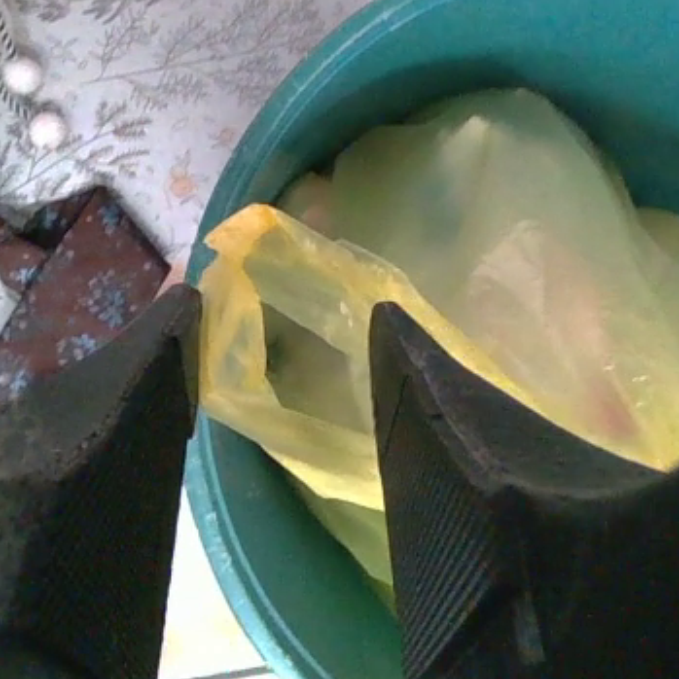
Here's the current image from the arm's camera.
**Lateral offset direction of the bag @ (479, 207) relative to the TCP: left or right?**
right

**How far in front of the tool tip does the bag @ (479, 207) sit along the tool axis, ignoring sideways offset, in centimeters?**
8.7

